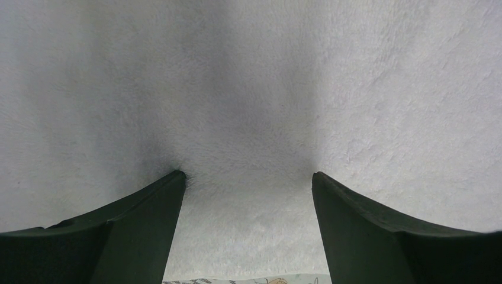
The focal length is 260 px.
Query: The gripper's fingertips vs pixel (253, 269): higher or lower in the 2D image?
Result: higher
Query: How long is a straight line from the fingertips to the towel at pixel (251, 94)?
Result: ~4.8 centimetres
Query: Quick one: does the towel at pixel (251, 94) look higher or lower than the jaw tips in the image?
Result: higher
